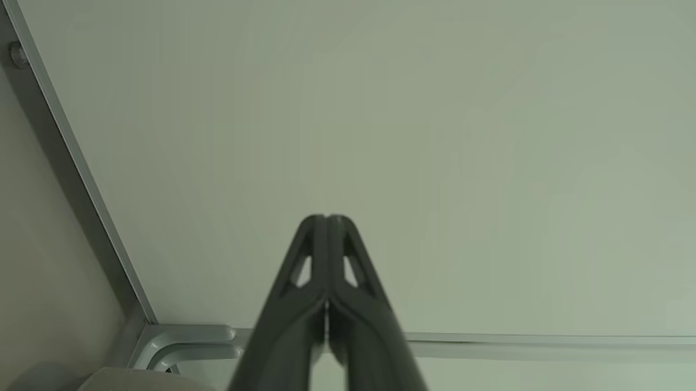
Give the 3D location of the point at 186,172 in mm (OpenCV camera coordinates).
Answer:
(-240, -35, 656)

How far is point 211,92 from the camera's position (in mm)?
581

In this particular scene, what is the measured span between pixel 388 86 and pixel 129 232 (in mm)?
491

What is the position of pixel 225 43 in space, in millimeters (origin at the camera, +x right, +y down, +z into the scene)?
(-150, -187, 544)

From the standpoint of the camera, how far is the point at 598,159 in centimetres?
61.9

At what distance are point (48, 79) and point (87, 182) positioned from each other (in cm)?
16.9

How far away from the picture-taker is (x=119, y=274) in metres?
0.87

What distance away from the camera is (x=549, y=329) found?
2.764 ft

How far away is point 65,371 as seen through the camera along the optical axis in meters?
0.70

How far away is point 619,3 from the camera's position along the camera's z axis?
502mm

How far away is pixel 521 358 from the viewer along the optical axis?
2.921 ft

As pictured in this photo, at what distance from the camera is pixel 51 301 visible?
2.211 ft

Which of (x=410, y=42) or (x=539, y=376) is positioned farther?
(x=539, y=376)

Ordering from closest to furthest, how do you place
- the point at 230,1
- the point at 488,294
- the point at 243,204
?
the point at 230,1, the point at 243,204, the point at 488,294

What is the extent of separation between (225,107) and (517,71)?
36.9 centimetres

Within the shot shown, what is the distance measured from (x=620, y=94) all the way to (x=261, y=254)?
55.4cm

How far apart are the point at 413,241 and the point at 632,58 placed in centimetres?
37.1

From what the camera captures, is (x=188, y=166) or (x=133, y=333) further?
(x=133, y=333)

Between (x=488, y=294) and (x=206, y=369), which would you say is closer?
(x=488, y=294)

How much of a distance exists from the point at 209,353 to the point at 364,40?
696mm

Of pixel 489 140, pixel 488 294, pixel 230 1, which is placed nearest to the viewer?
pixel 230 1

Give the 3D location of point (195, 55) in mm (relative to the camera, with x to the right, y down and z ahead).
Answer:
(-190, -177, 553)

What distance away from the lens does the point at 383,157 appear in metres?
0.63
